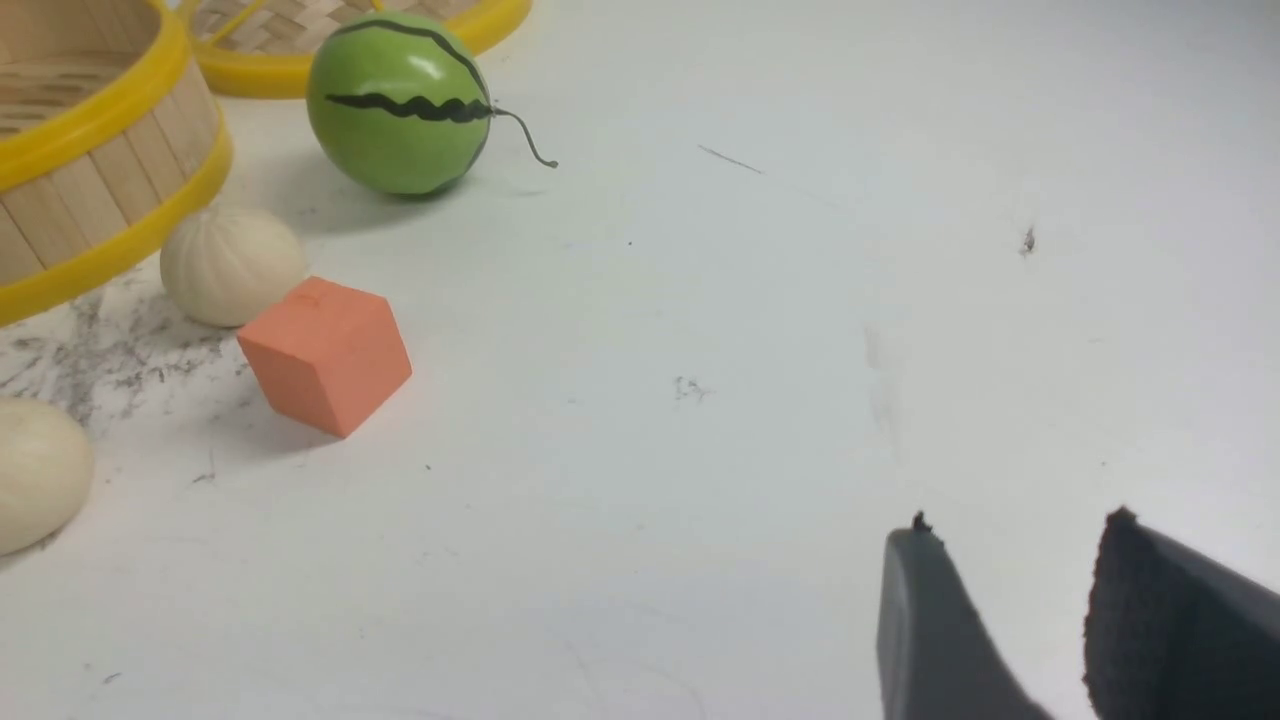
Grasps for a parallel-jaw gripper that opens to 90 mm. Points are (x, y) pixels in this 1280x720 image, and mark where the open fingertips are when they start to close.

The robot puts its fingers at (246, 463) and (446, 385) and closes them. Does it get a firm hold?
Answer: No

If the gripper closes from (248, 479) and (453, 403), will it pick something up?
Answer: No

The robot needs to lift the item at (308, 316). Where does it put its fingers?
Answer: [[253, 450], [410, 310]]

